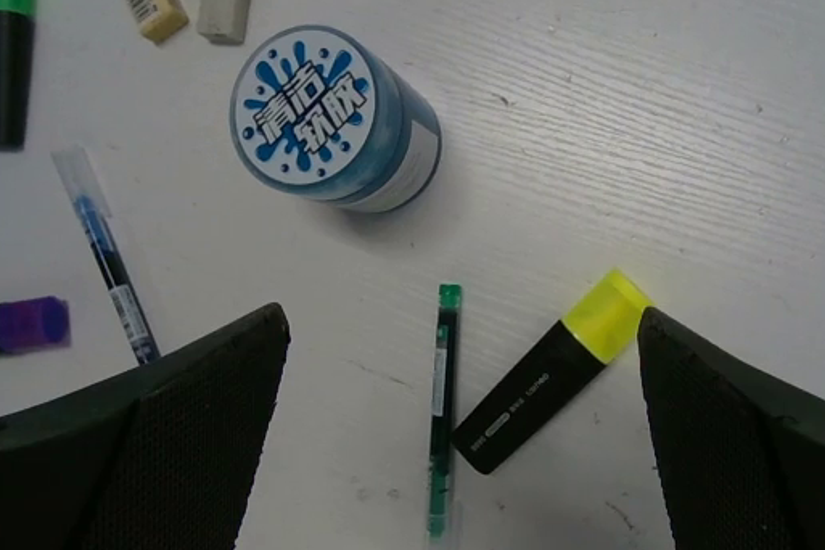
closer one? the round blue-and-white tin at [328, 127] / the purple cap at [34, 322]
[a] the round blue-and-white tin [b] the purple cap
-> [a]
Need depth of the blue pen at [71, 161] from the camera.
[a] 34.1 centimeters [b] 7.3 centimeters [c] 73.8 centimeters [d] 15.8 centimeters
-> [a]
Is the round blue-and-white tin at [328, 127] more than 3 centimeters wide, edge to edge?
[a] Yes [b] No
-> [a]
